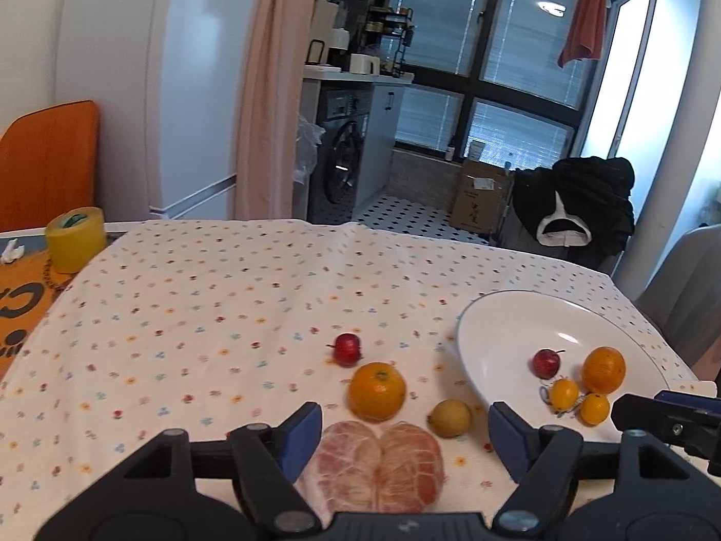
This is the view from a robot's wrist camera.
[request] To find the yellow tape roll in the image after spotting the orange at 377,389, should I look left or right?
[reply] Left.
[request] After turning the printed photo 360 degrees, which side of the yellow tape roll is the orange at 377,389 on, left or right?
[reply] Right.
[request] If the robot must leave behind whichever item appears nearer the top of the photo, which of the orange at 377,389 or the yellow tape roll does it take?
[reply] The orange.
